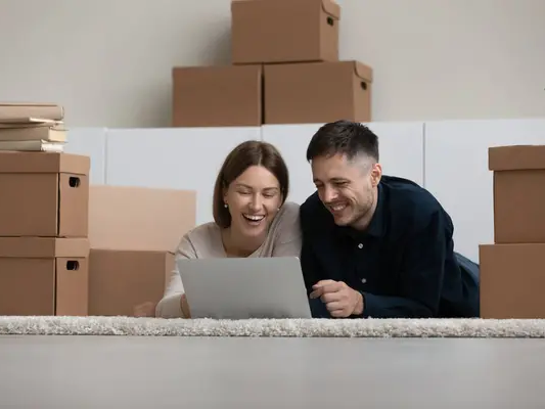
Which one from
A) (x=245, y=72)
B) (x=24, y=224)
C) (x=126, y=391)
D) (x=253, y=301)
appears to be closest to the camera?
(x=126, y=391)

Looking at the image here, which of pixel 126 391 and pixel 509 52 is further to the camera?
pixel 509 52

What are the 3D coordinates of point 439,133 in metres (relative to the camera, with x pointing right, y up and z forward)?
(0.57, 0.24, 3.65)

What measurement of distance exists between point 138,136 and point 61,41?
813 millimetres

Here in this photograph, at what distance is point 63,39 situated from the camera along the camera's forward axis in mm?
4481

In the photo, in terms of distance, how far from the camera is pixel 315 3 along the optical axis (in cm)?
383

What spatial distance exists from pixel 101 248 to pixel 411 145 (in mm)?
1108

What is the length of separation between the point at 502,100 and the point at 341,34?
68 centimetres

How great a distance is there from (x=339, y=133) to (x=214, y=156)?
1134 mm

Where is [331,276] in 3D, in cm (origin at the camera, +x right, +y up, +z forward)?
(15, -19, 276)

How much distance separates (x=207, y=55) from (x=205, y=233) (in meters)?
1.59

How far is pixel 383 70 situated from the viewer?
162 inches

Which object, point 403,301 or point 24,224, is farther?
point 24,224

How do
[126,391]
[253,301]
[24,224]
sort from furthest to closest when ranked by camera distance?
[24,224] → [253,301] → [126,391]

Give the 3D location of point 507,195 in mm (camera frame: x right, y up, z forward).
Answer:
(549, 20, 2500)

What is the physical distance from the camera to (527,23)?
158 inches

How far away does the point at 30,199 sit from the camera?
324 cm

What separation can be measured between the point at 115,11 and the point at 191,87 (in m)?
0.70

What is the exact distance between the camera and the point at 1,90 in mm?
4504

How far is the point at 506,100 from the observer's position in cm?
403

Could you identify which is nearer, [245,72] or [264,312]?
[264,312]

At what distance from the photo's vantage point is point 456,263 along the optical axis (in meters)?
2.86

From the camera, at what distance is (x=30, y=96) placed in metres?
4.48
